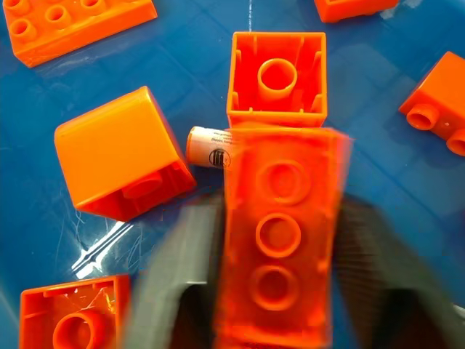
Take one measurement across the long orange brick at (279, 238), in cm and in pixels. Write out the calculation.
Real size ~ 2.9 cm
Edges: (226, 235), (332, 241)
Size in pixels = sqrt((332 - 226)**2 + (241 - 235)**2) = 106 px
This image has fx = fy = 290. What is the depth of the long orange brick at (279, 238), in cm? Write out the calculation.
Depth = focal length * real size / size in pixels = 290 * 2.9 / 106 = 7.9 cm
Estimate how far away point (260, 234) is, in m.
0.078
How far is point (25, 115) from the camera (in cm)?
12.7
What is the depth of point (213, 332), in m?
0.072
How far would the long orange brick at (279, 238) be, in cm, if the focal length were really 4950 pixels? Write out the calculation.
Depth = focal length * real size / size in pixels = 4950 * 2.9 / 106 = 135.4 cm
